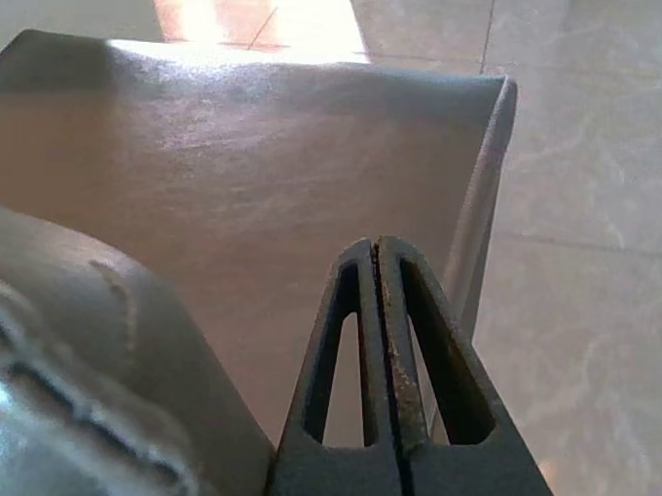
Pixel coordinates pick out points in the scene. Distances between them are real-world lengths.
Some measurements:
The Euclidean distance from pixel (588, 14) to pixel (661, 83) measures 0.35 metres.
The straight-line distance between pixel (534, 205) and pixel (643, 229) is 0.20 metres.
In camera coordinates, pixel (661, 83) has a depth of 1.47 metres.
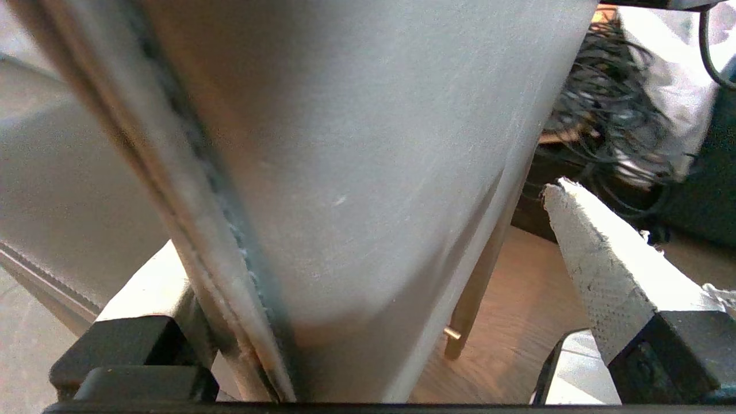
The Euclidean distance from pixel (646, 189) to pixel (535, 202) measures 0.23 metres.
The straight-line distance between pixel (7, 309) and pixel (703, 133) is 1.66 metres.
In camera coordinates, pixel (646, 189) has a depth of 0.82 metres.
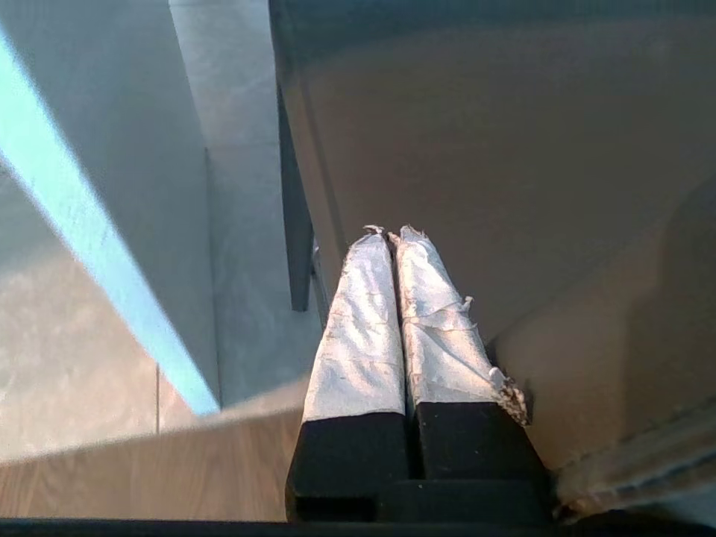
The Euclidean distance from pixel (201, 429) to pixel (249, 101) measures 0.81 metres.
The straight-line distance between pixel (46, 137) and pixel (213, 159) is 0.83 metres.
In camera coordinates, pixel (249, 101) has a depth of 1.21 metres.
